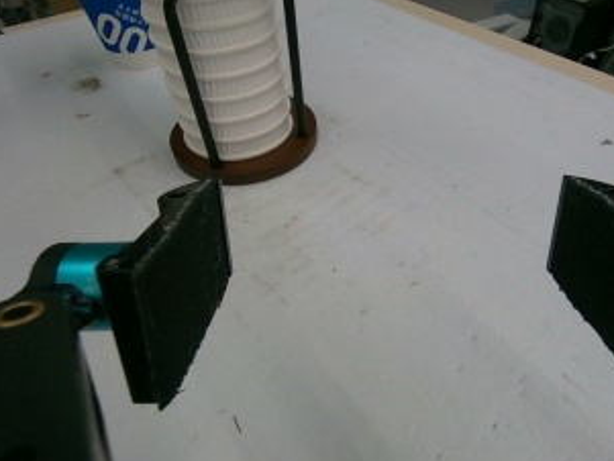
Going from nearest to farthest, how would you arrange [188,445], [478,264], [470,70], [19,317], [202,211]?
[19,317]
[202,211]
[188,445]
[478,264]
[470,70]

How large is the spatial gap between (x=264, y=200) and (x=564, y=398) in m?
0.201

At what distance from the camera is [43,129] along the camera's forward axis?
375 millimetres

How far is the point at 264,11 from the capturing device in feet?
0.830

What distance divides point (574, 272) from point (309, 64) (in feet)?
1.240

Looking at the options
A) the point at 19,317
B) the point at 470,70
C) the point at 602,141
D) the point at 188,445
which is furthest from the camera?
the point at 470,70

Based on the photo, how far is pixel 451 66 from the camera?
407mm

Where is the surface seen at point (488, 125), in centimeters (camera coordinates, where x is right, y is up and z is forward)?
(14.3, 8.3, 33.5)

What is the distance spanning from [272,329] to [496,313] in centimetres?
11.4

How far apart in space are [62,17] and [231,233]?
0.461 m

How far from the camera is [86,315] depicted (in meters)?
0.079

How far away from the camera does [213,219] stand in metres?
0.104

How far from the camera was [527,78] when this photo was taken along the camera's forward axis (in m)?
0.382

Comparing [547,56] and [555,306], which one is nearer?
[555,306]

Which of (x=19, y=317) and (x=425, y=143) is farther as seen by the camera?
(x=425, y=143)

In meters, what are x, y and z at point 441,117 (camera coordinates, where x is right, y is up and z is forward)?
(0.109, 0.091, 0.347)

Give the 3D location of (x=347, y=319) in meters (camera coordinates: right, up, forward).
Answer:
(0.021, -0.045, 0.225)

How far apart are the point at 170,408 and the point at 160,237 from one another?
0.145 meters

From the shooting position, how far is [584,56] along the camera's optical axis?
1415mm

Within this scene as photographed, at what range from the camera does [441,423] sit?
18.4 centimetres

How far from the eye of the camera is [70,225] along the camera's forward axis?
0.292 meters

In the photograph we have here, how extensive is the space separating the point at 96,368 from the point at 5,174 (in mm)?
194

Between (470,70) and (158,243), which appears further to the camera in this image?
(470,70)
